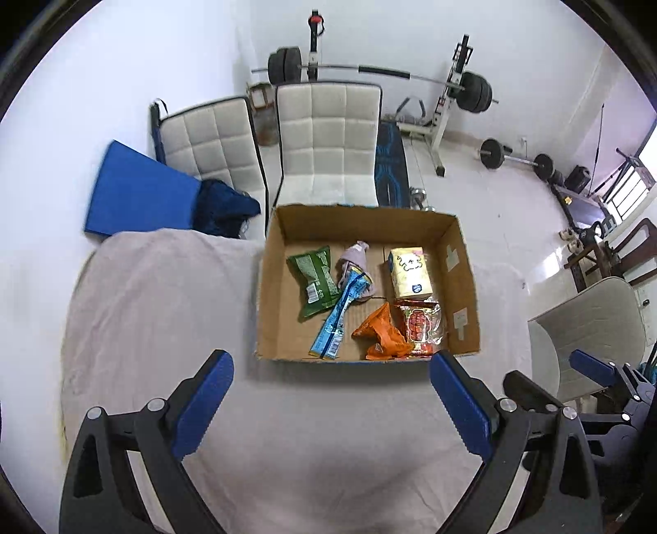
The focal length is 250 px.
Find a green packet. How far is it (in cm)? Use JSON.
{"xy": [313, 279], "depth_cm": 42.3}
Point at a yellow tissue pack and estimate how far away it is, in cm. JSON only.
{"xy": [410, 272], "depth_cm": 42.5}
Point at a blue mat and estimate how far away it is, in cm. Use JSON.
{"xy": [135, 196], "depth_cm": 58.3}
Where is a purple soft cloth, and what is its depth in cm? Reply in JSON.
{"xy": [355, 263], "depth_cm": 43.9}
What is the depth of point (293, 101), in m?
0.74
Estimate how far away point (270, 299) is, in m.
0.40
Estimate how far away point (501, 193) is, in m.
1.62
